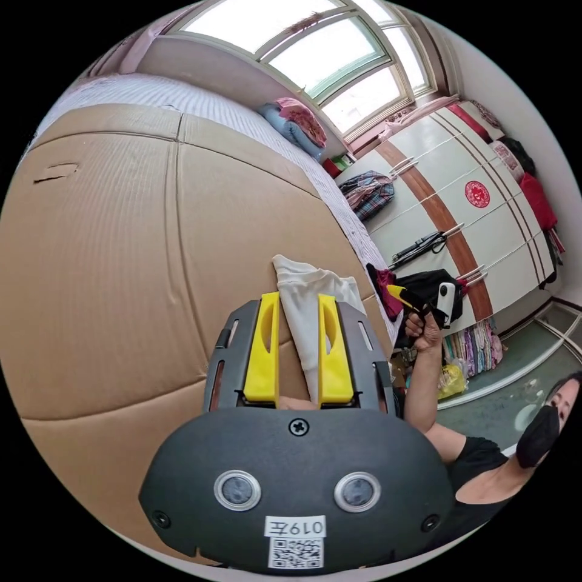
Query: Please give distance of the spot at pixel (x=171, y=256) from the spot at pixel (x=159, y=299). Report lengths in cm. Tell me briefly.
Result: approx 8.2 cm
Query: Depth of the spot at pixel (x=301, y=385) from the viewer? Report lengths in cm. Tell me briefly.
Result: I'd say 32.4 cm.
Query: Judging from the image, how far is the spot at pixel (x=289, y=372) from the spot at pixel (x=351, y=244)? Report lengths in cm. Tell me briefly.
Result: It's about 99.2 cm.
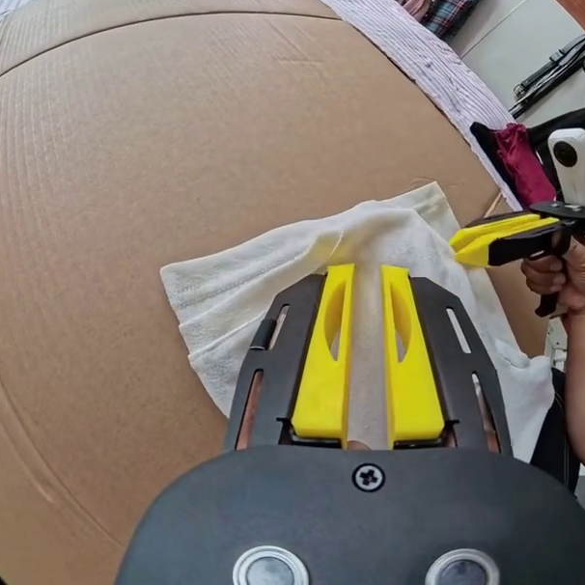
Query: Please give distance of the spot at pixel (x=453, y=454) from the spot at pixel (x=353, y=175). Report lengths in cm. Tell me briefly.
Result: approx 34.6 cm
Query: Depth of the spot at pixel (x=353, y=175) from the viewer? Report lengths in cm. Tell me briefly.
Result: I'd say 33.2 cm.
Query: Judging from the image, how far is the spot at pixel (x=503, y=165) from the spot at pixel (x=420, y=161)? Report lengths in cm. Tell me briefly.
Result: It's about 46.7 cm.
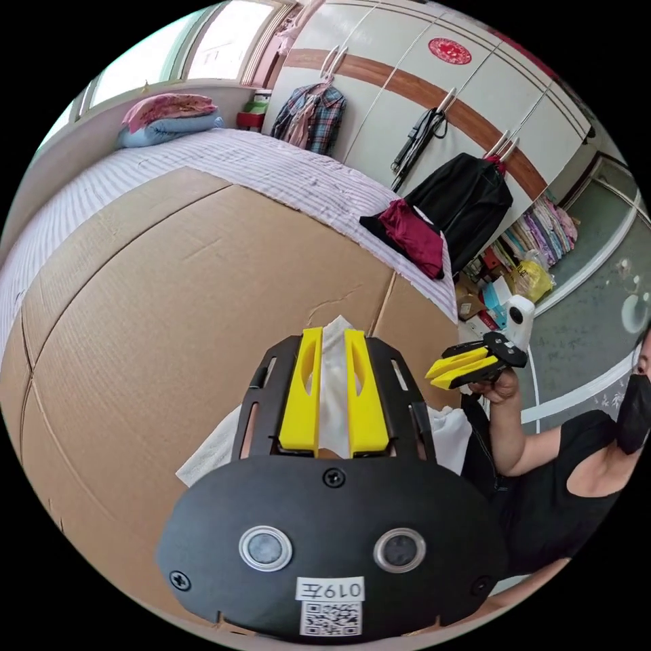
Query: Please give distance of the spot at pixel (x=476, y=426) from the spot at pixel (x=270, y=250). Report lengths in cm. Tell me briefly.
Result: approx 73.1 cm
Query: Depth of the spot at pixel (x=218, y=249) from the viewer? Report lengths in cm. Tell me briefly.
Result: I'd say 37.4 cm.
Query: Judging from the image, how far is the spot at pixel (x=337, y=163) from the spot at pixel (x=260, y=251)? Report lengths in cm. Tell me briefly.
Result: It's about 115.4 cm.
